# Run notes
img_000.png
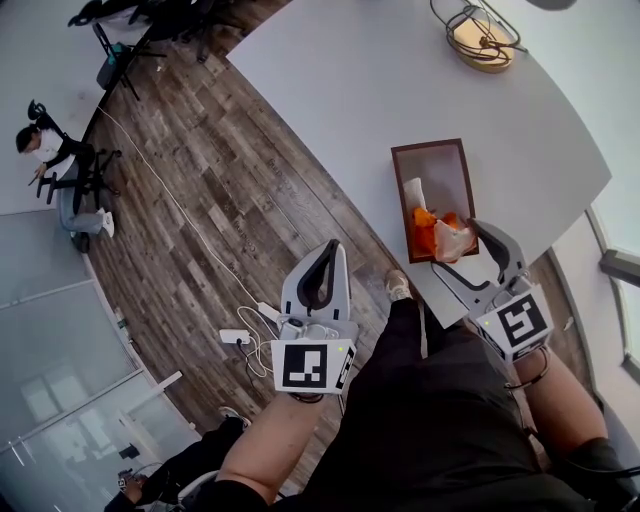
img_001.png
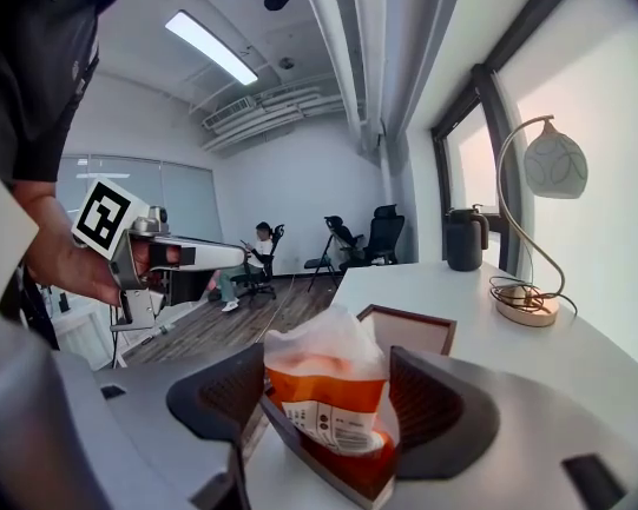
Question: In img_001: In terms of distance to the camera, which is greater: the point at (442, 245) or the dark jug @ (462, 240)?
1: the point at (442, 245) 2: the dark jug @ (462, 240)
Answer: 1

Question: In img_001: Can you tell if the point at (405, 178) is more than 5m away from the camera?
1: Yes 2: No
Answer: 2

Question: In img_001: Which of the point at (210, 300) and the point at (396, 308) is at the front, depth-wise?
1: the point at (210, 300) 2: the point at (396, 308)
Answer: 2

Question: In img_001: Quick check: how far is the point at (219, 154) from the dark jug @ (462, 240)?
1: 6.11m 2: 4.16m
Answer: 2

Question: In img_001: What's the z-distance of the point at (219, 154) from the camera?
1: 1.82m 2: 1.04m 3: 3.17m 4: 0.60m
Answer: 3

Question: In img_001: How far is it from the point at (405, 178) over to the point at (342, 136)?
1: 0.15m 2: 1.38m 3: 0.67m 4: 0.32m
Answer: 2

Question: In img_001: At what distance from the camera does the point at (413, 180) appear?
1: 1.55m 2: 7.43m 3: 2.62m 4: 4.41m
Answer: 1

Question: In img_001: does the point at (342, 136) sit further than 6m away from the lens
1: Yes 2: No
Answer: 2

